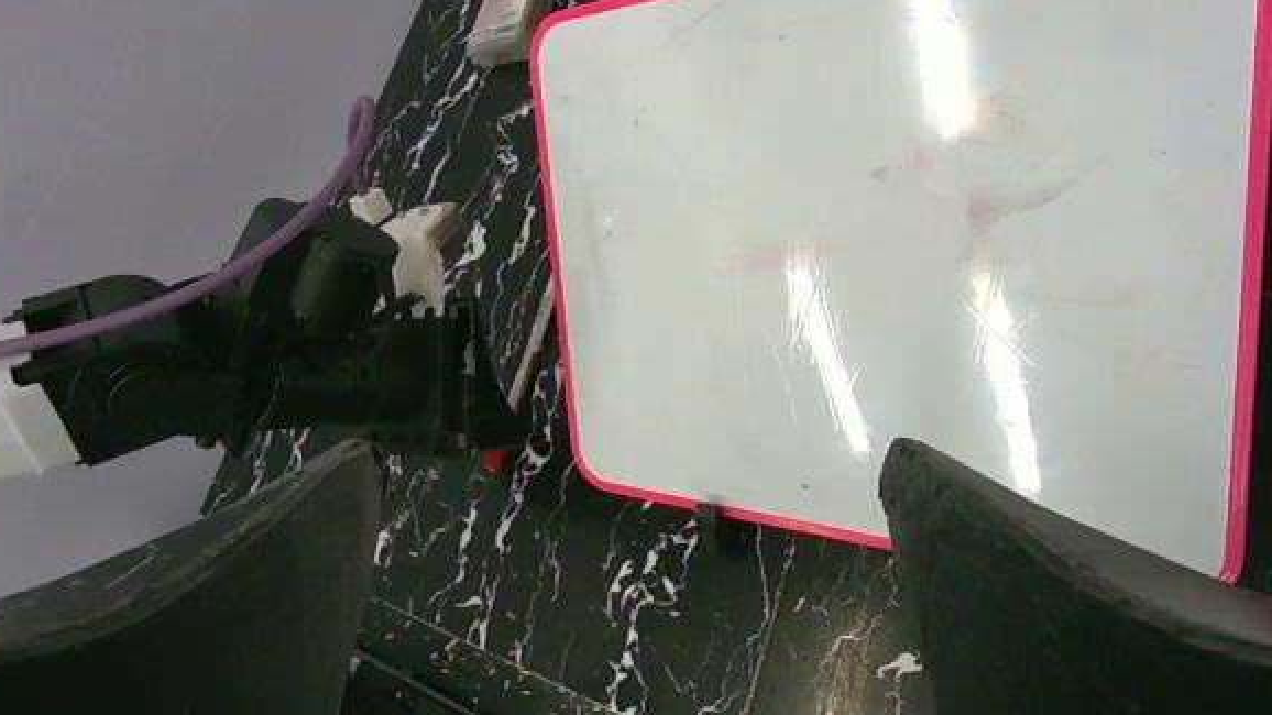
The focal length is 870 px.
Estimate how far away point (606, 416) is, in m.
0.52
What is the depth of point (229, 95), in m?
0.82
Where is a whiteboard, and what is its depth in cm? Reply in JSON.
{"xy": [918, 181], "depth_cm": 37.0}
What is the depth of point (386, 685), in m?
0.59
